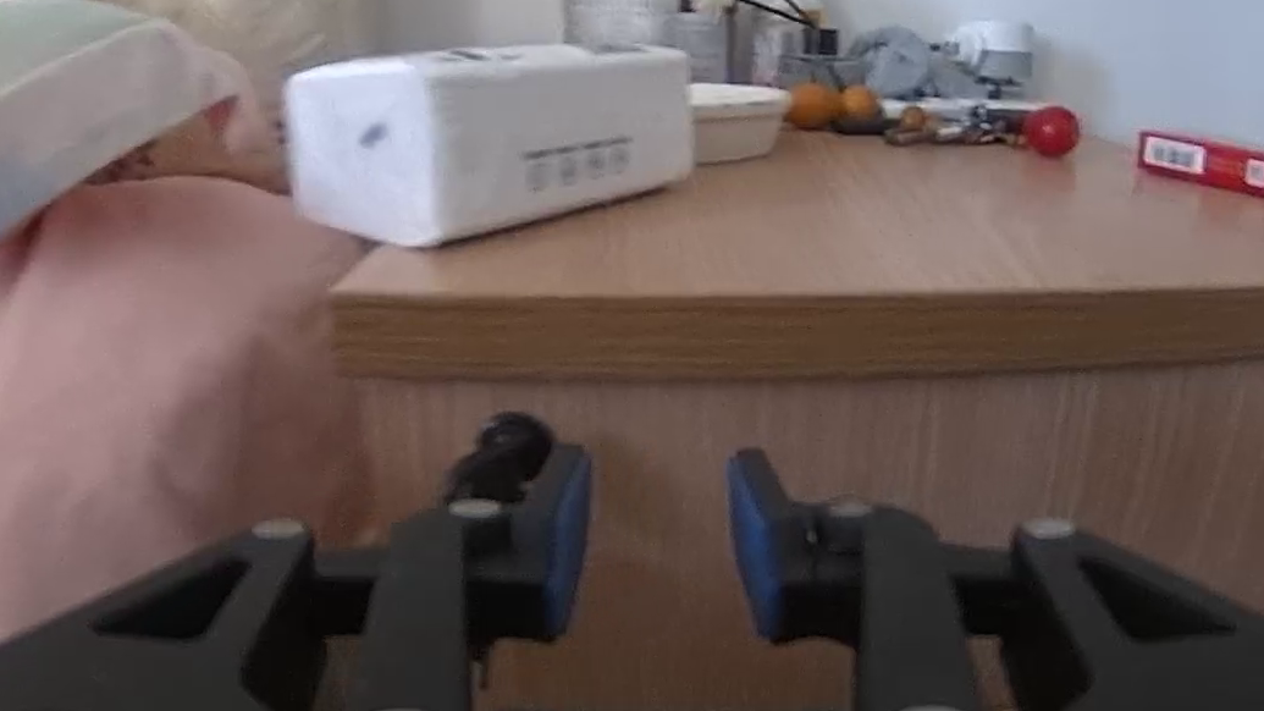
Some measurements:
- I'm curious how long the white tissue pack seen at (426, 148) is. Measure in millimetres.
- 159 mm.
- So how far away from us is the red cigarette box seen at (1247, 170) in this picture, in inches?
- 15.3 in.
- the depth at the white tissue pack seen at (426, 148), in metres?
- 0.269 m.
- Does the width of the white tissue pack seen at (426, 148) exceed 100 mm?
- No.
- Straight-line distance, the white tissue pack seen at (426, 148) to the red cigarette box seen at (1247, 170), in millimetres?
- 383 mm.
